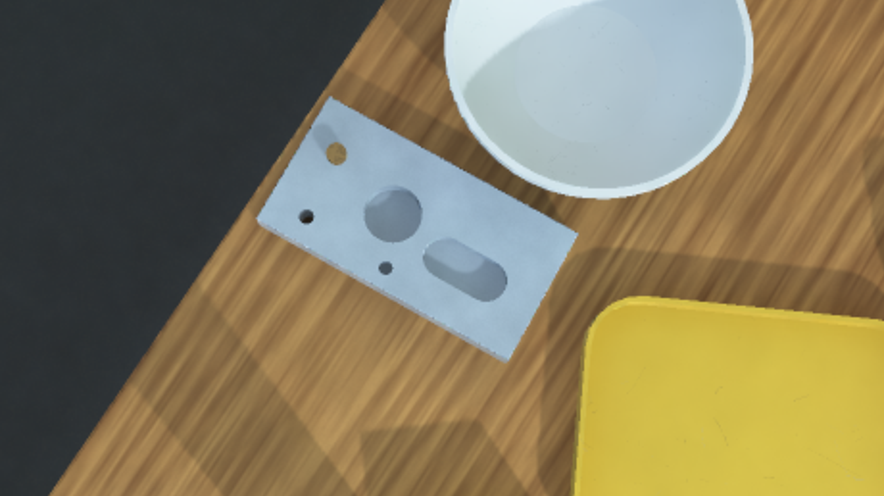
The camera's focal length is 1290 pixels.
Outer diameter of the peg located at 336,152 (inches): 0.4 inches
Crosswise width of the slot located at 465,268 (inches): 0.9 inches
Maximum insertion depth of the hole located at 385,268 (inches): 0.3 inches
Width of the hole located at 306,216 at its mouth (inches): 0.3 inches
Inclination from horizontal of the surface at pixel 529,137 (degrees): 33 deg
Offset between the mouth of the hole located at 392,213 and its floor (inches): 0.5 inches
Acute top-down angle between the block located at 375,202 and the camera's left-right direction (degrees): 29 deg
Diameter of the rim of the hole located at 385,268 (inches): 0.3 inches
